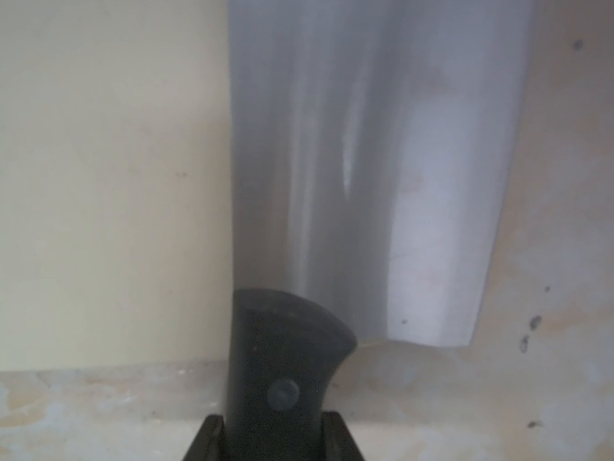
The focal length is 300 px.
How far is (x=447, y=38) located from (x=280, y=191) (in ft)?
0.166

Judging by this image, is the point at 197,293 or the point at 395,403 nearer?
the point at 197,293

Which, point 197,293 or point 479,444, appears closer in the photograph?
point 197,293

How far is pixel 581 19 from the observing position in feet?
0.261

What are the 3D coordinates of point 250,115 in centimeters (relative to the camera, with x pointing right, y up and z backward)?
(-1.4, 2.6, -7.3)

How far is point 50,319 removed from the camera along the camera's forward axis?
0.253 ft

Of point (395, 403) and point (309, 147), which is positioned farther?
point (395, 403)

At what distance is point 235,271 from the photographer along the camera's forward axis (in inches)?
3.14

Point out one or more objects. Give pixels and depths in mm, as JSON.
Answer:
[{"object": "cutting board", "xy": [26, 170], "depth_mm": 66}]

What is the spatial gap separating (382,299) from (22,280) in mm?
100

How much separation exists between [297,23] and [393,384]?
98 mm

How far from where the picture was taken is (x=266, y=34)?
69 mm

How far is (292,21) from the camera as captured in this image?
70mm

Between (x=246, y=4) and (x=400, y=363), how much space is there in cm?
9.9

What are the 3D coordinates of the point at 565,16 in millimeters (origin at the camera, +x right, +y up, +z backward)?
(58, 46, -79)

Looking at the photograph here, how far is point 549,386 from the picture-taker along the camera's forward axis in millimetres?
107

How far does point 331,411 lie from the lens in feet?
0.325

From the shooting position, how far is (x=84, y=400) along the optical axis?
87mm
